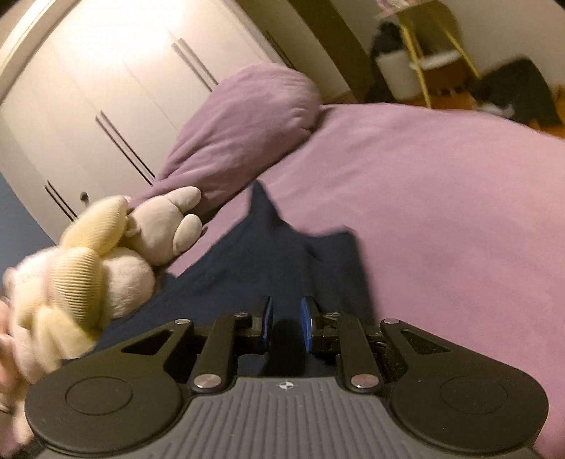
1. How far away from the viewer does the yellow side table at (416, 58) sit?
1.238m
2. How far is the purple pillow at (247, 123) away from the yellow side table at (416, 58)?
1.401m
3. Answer this for the image: the point at (347, 357) closer to the camera than the purple pillow at (247, 123)?
yes
4. I need the actual distance from the point at (350, 63) to the point at (314, 434), not the on-screen one.
3.387m
5. closer one? the point at (494, 353) / the point at (311, 20)
the point at (494, 353)
6. How far back is the point at (395, 131) relative to the point at (314, 434), as seen by the camera?
0.295m
7. depth of the point at (350, 63)
2.651m
